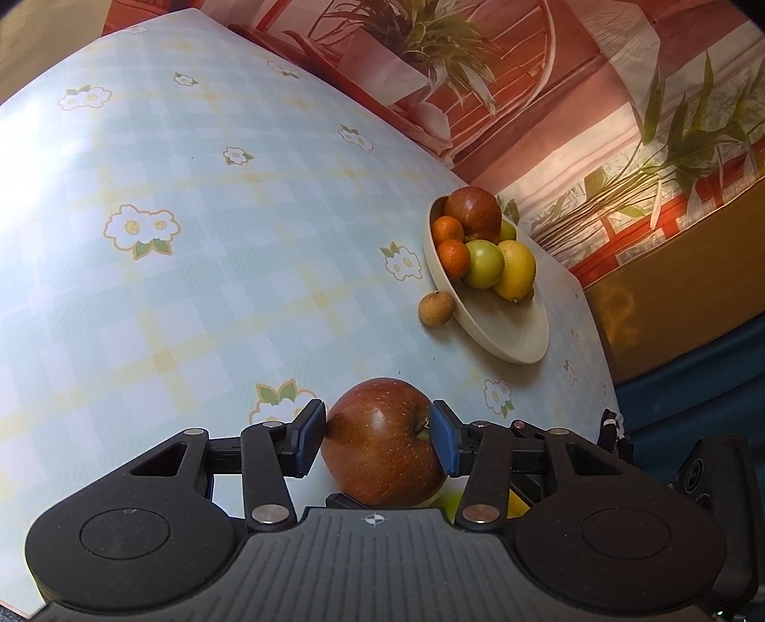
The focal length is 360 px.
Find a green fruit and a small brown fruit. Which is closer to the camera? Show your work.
Green fruit: at (487, 260), depth ≈ 31.0 cm
Small brown fruit: at (436, 307), depth ≈ 26.9 cm
Comparison: 26.9 < 31.0
Answer: small brown fruit
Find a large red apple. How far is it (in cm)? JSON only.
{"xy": [476, 208], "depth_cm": 32.6}
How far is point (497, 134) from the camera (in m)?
0.533
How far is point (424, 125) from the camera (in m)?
0.530
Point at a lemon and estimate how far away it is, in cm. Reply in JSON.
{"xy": [519, 273], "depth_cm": 33.7}
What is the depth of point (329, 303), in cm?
23.3
